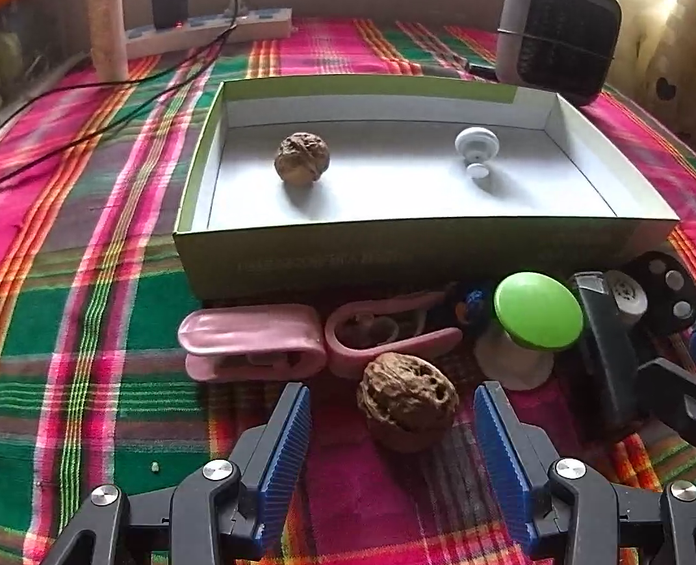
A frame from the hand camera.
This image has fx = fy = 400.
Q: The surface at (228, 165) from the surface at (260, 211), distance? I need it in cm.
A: approx 4.8 centimeters
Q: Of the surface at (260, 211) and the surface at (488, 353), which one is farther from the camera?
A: I'd go with the surface at (260, 211).
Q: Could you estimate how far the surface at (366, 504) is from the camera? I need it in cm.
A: Depth: 10.8 centimeters.
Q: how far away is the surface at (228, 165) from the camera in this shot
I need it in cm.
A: The surface at (228, 165) sits about 21.2 centimeters away.
